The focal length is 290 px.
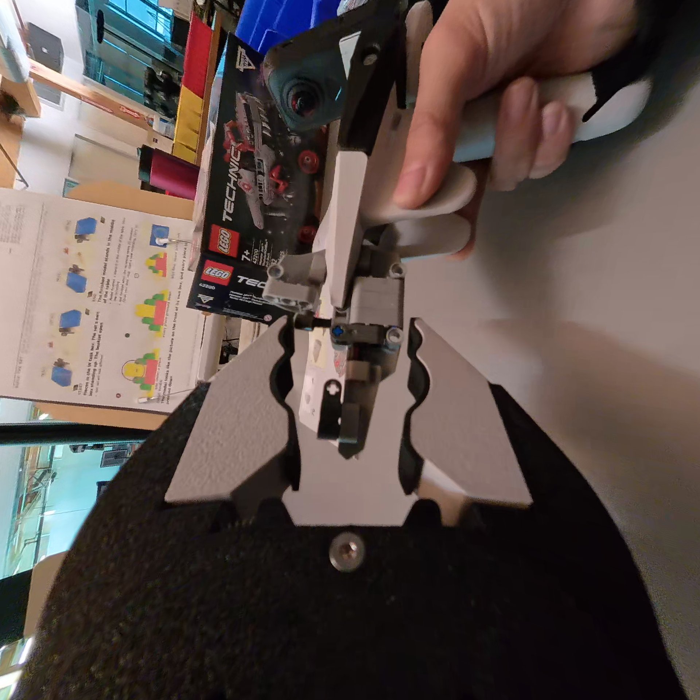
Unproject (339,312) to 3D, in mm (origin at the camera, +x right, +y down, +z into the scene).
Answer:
(-5, -17, 134)

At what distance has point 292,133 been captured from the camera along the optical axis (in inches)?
14.96

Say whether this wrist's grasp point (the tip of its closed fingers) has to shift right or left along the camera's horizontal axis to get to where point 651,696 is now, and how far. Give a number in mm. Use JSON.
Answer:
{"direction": "right", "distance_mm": 40}

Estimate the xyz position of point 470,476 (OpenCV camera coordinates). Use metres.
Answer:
(0.027, 0.028, 0.066)

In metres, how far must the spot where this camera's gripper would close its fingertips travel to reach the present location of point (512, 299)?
0.106

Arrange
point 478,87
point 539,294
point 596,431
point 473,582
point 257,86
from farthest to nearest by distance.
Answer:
point 257,86
point 539,294
point 596,431
point 478,87
point 473,582

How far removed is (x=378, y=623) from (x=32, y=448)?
659.3 centimetres

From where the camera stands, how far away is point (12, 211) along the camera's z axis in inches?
15.92

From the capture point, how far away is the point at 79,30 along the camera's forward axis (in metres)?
4.427

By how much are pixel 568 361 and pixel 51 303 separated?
589 mm

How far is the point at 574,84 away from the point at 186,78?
2.192m

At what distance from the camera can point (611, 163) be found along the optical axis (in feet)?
0.490

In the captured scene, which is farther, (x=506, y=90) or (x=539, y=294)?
(x=539, y=294)

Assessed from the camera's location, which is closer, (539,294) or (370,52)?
(370,52)

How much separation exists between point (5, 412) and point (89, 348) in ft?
19.071

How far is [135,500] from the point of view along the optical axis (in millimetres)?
61

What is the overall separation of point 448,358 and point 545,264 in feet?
0.370

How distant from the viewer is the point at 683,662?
0.112m

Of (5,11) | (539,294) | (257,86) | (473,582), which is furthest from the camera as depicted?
(5,11)

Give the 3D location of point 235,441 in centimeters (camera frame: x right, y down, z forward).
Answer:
(-2.9, 2.3, 7.4)

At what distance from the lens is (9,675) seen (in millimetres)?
3703

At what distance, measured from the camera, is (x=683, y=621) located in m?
0.113

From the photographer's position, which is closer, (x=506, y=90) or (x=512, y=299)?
(x=506, y=90)

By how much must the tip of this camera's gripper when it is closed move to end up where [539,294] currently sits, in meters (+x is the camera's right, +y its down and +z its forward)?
(0.109, -0.018, 0.017)

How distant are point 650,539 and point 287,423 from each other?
0.161m

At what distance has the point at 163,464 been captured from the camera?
0.224 ft

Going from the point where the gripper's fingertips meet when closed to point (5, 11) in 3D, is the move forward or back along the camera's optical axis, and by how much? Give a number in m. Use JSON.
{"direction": "forward", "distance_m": 3.237}
